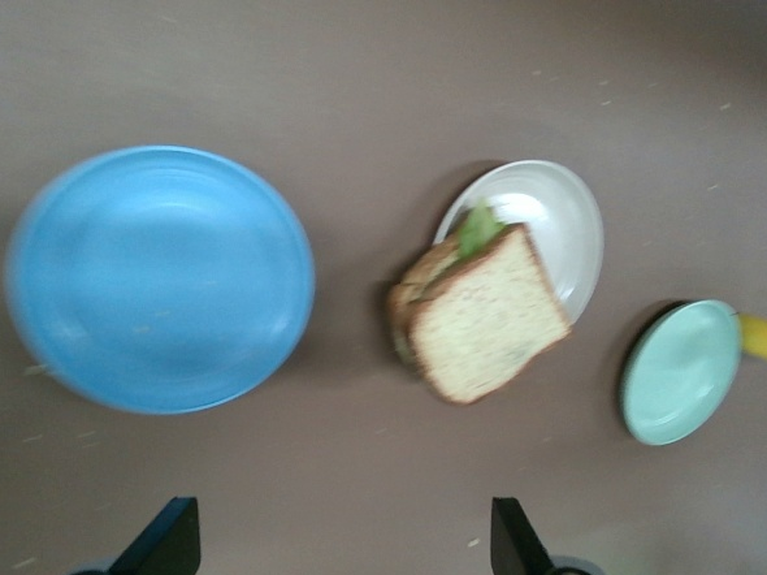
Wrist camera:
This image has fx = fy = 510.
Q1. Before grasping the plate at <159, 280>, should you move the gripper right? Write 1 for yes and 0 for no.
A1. 0

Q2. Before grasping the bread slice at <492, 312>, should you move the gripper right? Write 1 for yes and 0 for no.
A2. 1

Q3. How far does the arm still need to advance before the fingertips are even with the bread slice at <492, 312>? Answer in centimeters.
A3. 25.2 cm

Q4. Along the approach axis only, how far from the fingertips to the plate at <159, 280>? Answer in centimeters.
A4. 21.6 cm

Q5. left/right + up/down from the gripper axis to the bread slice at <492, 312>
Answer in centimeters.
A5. right: 10.2 cm / up: 4.4 cm

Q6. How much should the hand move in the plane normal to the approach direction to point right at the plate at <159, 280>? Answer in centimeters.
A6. left: 15.3 cm / up: 7.1 cm

